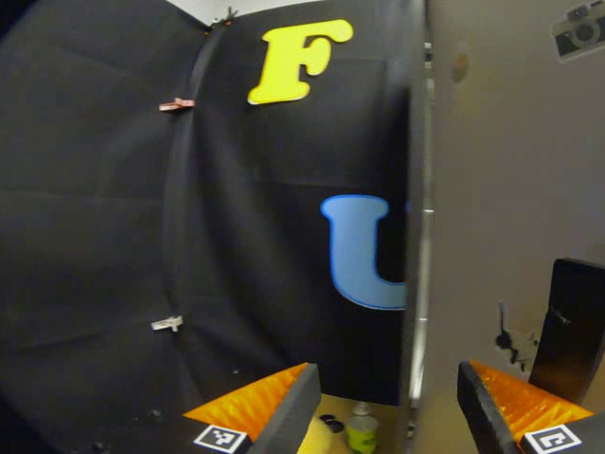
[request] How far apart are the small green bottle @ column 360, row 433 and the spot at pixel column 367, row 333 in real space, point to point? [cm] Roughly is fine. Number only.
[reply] 31
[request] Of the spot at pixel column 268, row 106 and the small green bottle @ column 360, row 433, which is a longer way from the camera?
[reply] spot at pixel column 268, row 106
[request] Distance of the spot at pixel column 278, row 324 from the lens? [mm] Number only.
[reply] 811
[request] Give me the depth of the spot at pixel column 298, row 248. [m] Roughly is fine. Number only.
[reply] 0.77
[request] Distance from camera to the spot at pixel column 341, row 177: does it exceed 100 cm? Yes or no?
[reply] no
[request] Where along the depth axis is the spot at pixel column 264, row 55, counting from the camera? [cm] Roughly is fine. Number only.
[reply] 81
